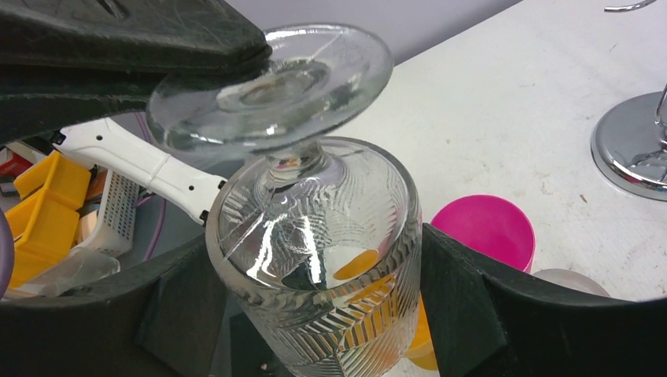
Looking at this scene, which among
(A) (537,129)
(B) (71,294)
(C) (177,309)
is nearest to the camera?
(B) (71,294)

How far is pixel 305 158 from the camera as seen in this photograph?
8.8 cm

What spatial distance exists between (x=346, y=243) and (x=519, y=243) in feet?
0.788

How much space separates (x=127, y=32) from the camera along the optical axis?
8.0 cm

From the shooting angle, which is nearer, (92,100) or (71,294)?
(71,294)

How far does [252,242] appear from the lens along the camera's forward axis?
89 millimetres

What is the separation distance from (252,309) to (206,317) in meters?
0.036

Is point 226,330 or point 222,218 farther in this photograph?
point 226,330

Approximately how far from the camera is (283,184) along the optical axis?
91 millimetres

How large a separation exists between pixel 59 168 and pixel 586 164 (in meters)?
0.926

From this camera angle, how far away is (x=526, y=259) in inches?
10.21

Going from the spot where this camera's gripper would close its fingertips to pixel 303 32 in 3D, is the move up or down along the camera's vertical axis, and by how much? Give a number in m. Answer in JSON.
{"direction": "up", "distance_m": 0.056}

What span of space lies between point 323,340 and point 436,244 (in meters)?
0.054

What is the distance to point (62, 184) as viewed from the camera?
2.245 feet

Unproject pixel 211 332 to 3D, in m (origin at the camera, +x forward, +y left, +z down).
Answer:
(0.120, 0.043, 0.051)

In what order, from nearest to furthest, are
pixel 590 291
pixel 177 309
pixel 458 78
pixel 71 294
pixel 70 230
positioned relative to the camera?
pixel 71 294, pixel 177 309, pixel 590 291, pixel 458 78, pixel 70 230

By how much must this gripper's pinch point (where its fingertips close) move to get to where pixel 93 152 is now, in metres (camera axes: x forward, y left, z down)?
(0.249, 0.277, -0.060)

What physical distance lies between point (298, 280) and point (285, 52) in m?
0.055

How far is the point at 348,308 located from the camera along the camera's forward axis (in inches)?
3.40

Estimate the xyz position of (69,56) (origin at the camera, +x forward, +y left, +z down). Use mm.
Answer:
(83, 65, -33)

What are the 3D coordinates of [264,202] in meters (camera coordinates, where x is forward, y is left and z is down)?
(0.092, 0.018, 0.004)

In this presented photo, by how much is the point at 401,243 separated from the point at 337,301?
0.023 meters

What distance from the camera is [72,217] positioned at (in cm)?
67.1

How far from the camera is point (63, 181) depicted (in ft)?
2.266

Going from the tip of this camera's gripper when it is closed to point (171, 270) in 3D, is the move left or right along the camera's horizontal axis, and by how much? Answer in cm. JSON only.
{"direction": "left", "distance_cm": 4.0}

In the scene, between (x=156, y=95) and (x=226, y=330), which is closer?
(x=156, y=95)

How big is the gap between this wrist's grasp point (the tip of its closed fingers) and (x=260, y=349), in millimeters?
408
